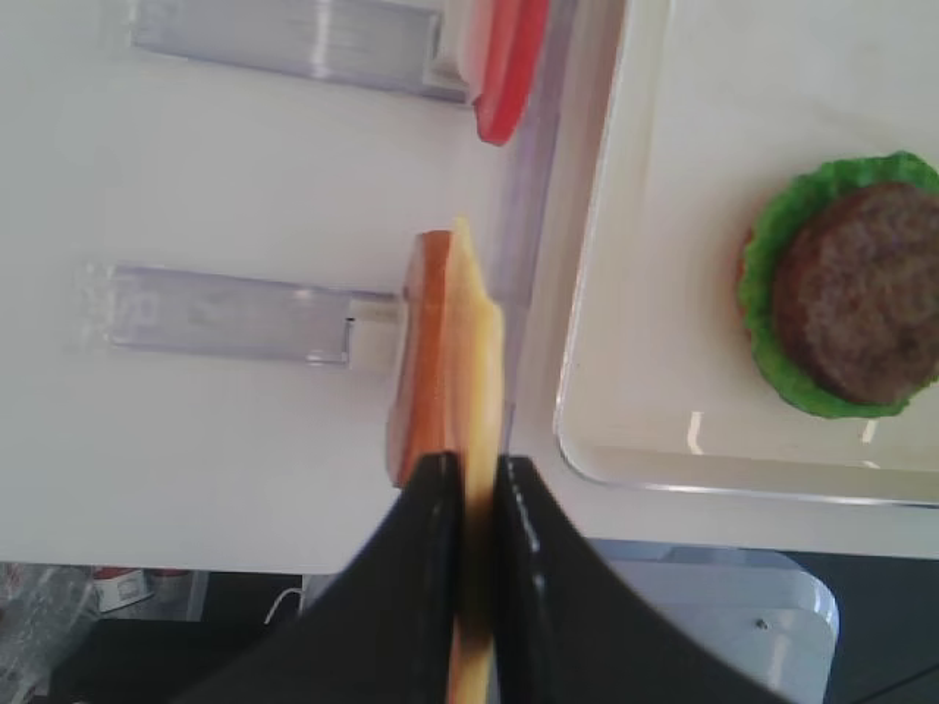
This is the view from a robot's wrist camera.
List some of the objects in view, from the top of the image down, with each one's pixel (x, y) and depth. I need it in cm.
- red plastic object: [517, 37]; 22.7 cm
- clear plastic holder: [379, 44]; 29.3 cm
- white tray: [718, 104]; 32.2 cm
- burger patty with lettuce: [838, 285]; 29.3 cm
- clear plastic holder: [123, 305]; 29.1 cm

